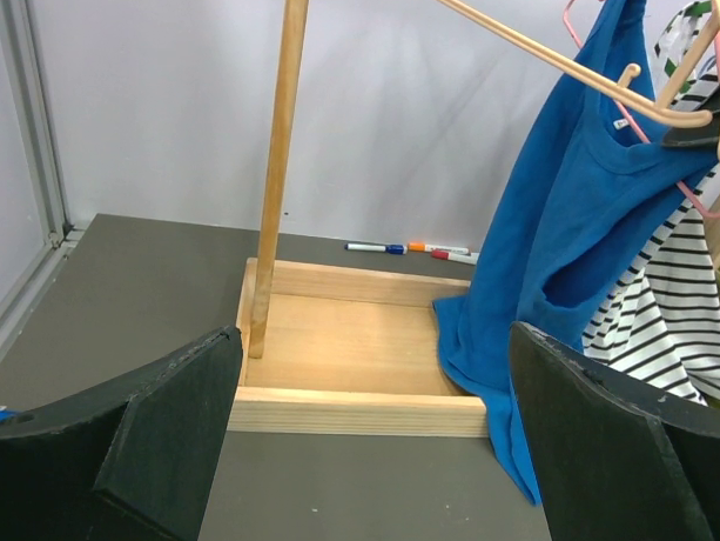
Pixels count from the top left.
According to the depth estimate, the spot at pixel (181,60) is 61.8 cm from the camera.
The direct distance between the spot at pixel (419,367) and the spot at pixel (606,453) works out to 51.0 cm.
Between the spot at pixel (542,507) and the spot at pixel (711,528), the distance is 47.2 cm.
